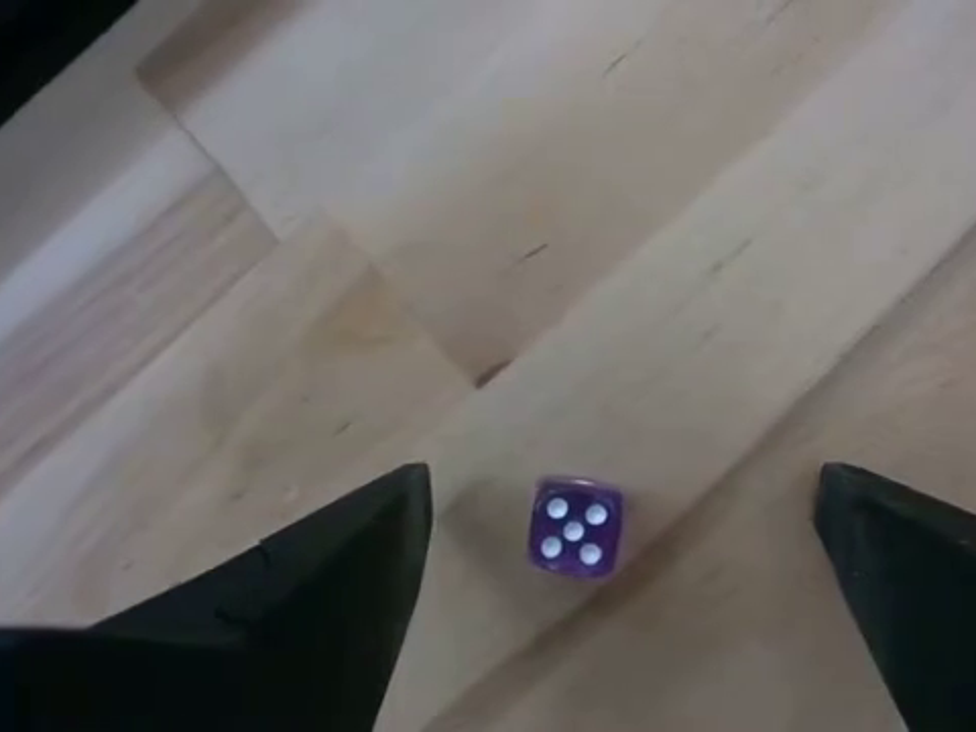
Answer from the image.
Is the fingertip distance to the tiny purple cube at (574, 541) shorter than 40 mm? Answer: Yes
